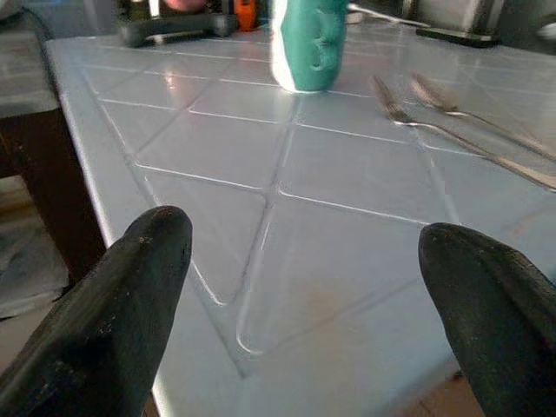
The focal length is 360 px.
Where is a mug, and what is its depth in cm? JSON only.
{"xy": [307, 43], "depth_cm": 33.7}
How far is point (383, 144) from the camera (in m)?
0.280
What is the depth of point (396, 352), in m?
0.132
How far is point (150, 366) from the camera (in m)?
0.074
